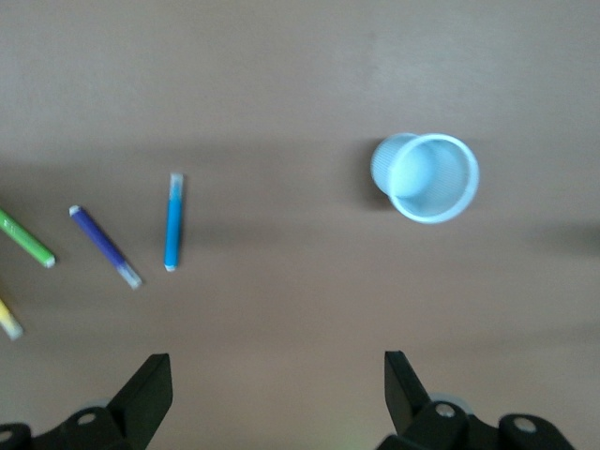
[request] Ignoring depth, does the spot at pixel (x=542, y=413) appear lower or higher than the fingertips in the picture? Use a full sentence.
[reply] In the picture, the spot at pixel (x=542, y=413) appears lower than the fingertips.
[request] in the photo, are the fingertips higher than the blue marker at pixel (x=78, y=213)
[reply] No.
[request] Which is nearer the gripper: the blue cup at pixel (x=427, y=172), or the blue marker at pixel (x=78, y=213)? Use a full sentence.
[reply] Comparing distances from the fingertips to the blue cup at pixel (x=427, y=172) and to the blue marker at pixel (x=78, y=213), the shorter one belongs to the blue cup.
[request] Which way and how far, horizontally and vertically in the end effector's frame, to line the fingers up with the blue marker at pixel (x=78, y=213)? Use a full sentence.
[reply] The sideways and vertical offset from the gripper's axis to the blue marker at pixel (x=78, y=213) is 27.9 cm left and 4.1 cm up.
